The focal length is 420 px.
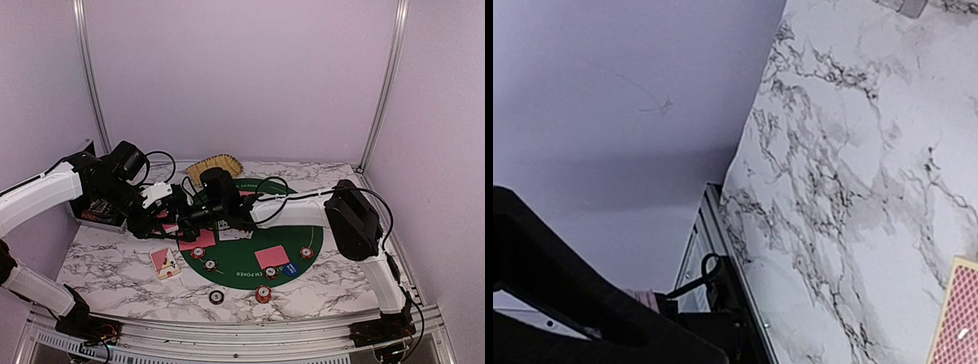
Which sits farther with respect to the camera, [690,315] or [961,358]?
[690,315]

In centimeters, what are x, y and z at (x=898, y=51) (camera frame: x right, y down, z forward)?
(10.6, -8.4, 25.2)

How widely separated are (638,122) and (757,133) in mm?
148

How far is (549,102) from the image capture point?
44.0cm

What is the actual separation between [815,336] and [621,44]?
1.140 ft

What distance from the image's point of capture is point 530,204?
50.9 centimetres

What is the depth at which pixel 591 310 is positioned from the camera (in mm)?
81

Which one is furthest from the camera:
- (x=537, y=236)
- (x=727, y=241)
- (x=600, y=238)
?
(x=600, y=238)

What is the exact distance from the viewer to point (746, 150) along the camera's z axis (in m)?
0.464

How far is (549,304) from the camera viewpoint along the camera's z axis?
0.084 metres

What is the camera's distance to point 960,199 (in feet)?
0.654

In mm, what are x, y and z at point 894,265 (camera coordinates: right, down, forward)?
(96, 49, 240)

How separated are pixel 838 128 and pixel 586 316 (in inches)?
10.22

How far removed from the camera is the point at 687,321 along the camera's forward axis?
1.259 feet

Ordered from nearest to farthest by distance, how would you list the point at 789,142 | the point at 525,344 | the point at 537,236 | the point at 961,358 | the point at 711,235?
the point at 525,344
the point at 537,236
the point at 961,358
the point at 789,142
the point at 711,235

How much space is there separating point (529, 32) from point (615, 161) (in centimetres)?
19.4

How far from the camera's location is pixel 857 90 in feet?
0.954

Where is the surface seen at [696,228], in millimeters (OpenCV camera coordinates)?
(-54, 65, 590)

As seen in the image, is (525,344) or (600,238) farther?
(600,238)

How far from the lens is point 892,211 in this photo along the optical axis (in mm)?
246

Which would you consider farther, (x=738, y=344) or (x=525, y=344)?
(x=738, y=344)

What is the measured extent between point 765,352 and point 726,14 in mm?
352

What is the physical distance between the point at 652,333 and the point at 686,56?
424mm
